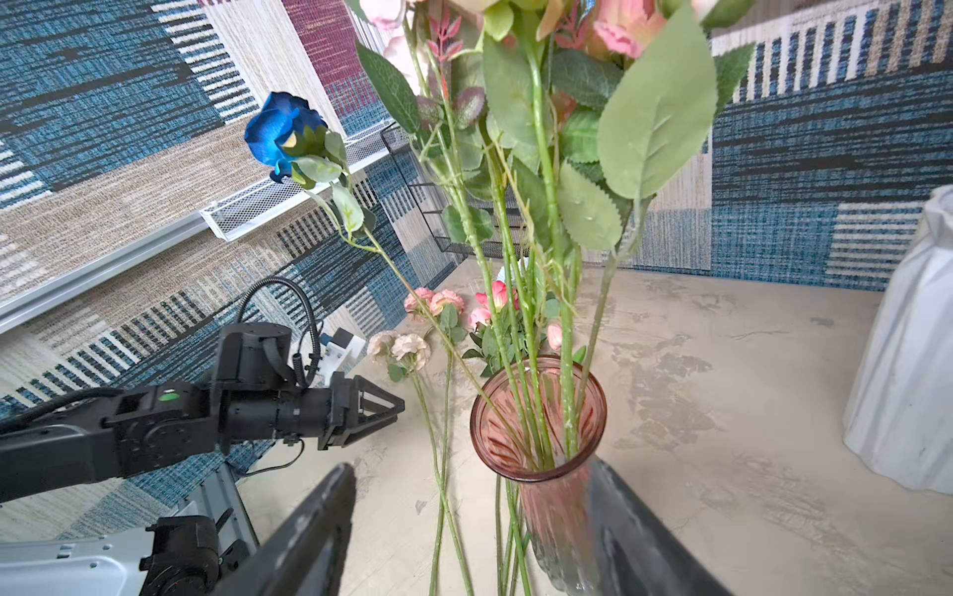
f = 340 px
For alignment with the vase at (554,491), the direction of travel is right.
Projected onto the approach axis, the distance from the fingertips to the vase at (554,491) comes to 0.098 metres.
